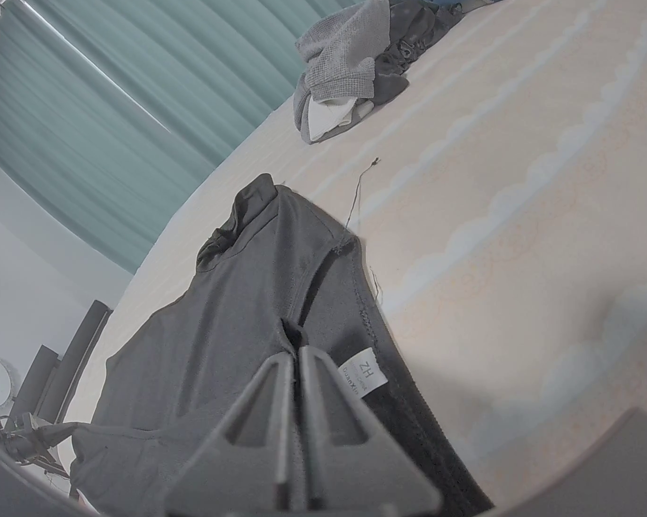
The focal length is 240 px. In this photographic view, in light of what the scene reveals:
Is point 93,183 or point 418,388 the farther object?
point 93,183

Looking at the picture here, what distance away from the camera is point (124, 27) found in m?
0.74

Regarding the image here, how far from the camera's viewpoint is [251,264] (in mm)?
246

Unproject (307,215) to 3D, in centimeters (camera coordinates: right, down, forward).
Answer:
(-1.4, -3.8, 21.6)

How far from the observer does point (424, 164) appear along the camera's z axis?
0.17 m

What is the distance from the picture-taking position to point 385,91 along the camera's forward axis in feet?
0.83

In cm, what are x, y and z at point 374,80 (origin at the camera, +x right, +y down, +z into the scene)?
(6.9, -21.1, 24.7)

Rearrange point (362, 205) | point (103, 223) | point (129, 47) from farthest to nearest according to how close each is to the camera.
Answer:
point (103, 223) → point (129, 47) → point (362, 205)

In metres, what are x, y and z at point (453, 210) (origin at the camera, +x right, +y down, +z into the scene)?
(0.076, -0.026, 0.132)

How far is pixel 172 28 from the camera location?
0.84 m

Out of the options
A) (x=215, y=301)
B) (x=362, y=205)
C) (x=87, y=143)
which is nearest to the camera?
(x=362, y=205)

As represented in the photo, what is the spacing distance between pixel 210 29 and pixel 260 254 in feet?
5.04

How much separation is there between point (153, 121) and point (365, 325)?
1823 millimetres

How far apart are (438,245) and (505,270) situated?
38 millimetres

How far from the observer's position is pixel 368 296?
139mm

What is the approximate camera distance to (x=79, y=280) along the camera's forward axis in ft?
5.30

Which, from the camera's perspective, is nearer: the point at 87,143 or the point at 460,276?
the point at 460,276

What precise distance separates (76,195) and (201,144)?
133.0 cm

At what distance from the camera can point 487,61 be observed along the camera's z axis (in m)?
0.17

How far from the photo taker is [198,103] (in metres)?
1.20

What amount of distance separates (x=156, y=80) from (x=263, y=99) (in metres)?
0.71

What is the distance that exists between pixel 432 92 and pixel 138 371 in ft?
1.66

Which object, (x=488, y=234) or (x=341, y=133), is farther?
(x=341, y=133)
